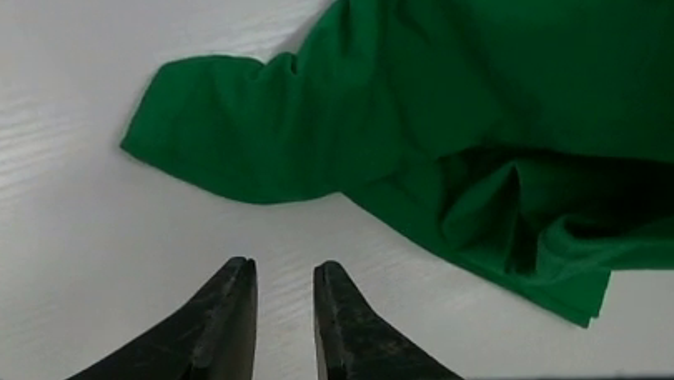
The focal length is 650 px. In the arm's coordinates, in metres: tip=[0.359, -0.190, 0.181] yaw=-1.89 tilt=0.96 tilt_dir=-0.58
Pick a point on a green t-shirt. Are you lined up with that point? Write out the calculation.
Green t-shirt: at (576, 90)
Spot straight below the gripper: (178, 236)
Gap right in the picture: about 0.144 m
Gap up in the picture: about 0.058 m
Picture right, in the arm's axes = (cos(yaw), sin(yaw)) = (cos(-1.89), sin(-1.89)) = (-0.314, -0.949)
Picture up, in the arm's axes = (-sin(yaw), cos(yaw)) = (0.949, -0.314)
Move = gap right * picture right + gap up * picture up = 0.144 * (-0.314, -0.949) + 0.058 * (0.949, -0.314) = (0.010, -0.155) m
New position = tip + move = (0.359, -0.190) + (0.010, -0.155) = (0.369, -0.345) m
Distance to move = sqrt(0.010^2 + (-0.155)^2) = 0.155 m
Lined up (within 0.02 m)? 0.155 >= 0.02, so no
